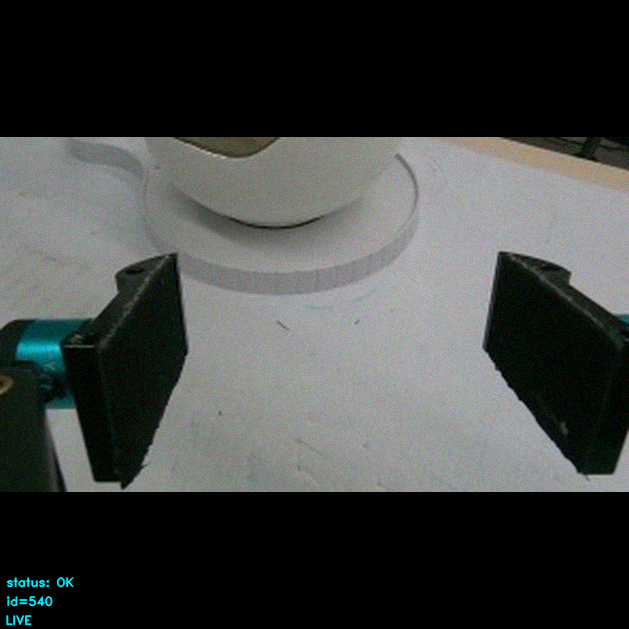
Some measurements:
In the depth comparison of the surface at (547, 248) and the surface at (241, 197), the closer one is the surface at (241, 197).
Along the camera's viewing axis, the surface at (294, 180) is 0.199 metres out.
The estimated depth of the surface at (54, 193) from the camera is 0.286 metres.
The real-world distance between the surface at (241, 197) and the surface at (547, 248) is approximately 0.175 metres.
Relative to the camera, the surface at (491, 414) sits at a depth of 0.191 metres.
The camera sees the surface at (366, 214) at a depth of 0.260 metres.
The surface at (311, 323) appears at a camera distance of 0.221 metres.
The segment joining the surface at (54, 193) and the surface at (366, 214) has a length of 0.198 metres.
